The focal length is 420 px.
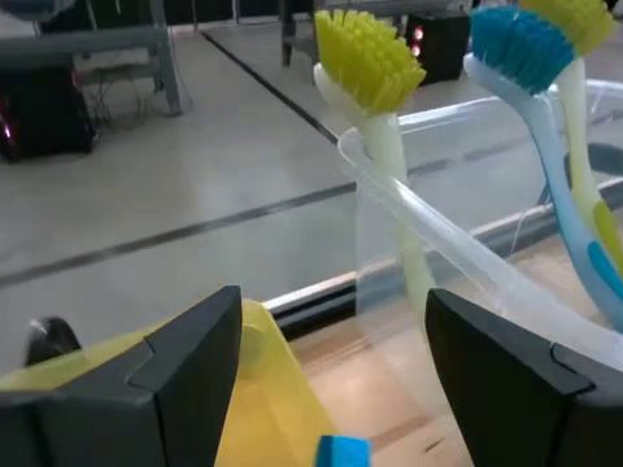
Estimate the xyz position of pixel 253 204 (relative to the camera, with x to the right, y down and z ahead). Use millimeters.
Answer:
(-273, -137, 1981)

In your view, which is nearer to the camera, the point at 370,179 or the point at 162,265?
the point at 370,179

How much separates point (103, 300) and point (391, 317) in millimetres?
1444

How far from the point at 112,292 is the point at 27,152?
4.316 ft

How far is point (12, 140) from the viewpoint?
2.21 meters

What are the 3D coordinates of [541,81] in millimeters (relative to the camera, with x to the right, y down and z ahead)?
(148, -98, 272)

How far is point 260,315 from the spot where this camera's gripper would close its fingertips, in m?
0.15

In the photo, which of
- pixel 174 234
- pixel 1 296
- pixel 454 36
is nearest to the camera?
pixel 1 296

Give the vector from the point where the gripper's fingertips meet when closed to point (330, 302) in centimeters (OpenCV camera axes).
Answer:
(0.6, 3.4, 21.8)

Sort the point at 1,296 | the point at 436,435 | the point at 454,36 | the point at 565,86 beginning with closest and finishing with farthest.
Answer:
the point at 436,435 → the point at 565,86 → the point at 1,296 → the point at 454,36

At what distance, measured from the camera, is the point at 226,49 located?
162.60 inches

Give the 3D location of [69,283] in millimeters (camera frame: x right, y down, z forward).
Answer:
(-902, 186, 1539)

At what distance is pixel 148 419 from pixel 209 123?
2.83 metres

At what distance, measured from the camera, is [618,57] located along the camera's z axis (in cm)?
381.6

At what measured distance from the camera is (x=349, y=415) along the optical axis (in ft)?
0.87

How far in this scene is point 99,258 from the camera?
64.93 inches

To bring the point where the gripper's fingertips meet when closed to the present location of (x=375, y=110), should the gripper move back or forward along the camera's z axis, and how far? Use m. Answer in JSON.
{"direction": "forward", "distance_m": 0.120}

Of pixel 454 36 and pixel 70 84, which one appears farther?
pixel 454 36

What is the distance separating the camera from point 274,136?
101.52 inches

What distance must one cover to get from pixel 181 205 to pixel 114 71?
1.29 metres

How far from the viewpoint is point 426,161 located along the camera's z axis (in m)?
0.28

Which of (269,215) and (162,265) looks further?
(269,215)

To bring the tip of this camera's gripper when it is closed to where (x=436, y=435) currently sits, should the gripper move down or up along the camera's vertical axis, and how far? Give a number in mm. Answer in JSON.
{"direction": "down", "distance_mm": 104}

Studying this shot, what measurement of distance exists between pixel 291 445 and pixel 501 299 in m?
0.16

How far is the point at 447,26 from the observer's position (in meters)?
3.27

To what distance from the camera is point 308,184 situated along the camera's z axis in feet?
7.01

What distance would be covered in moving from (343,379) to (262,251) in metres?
1.44
